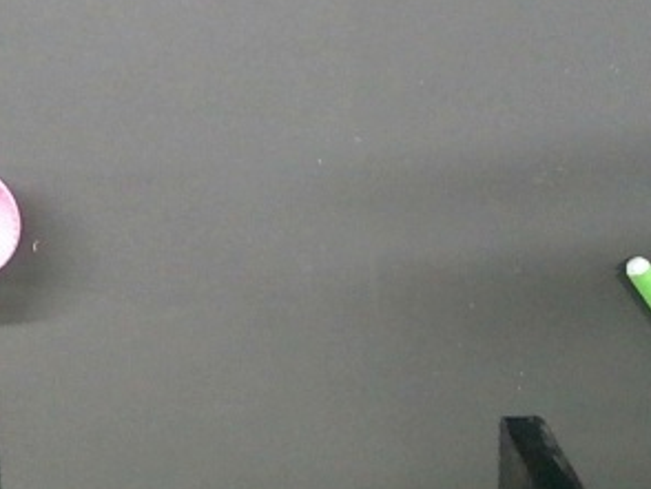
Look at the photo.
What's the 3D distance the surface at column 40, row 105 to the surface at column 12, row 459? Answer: 9.9 in
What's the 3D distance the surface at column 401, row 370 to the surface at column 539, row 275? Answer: 4.4 in
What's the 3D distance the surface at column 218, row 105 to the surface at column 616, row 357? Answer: 12.2 in
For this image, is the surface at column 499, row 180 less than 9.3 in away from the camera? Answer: No
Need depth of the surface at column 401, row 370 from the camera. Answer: 23.1 in
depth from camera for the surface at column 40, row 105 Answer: 20.7 in
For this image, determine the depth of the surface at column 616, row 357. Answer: 23.0 in
